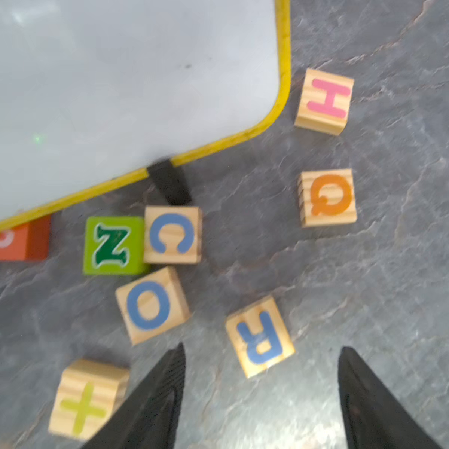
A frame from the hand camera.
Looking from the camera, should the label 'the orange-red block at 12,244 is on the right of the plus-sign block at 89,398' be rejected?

yes

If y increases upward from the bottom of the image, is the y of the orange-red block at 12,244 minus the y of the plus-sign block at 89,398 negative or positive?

positive

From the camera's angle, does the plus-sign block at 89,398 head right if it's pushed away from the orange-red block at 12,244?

yes

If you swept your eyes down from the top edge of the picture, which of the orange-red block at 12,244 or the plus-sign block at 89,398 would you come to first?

the orange-red block

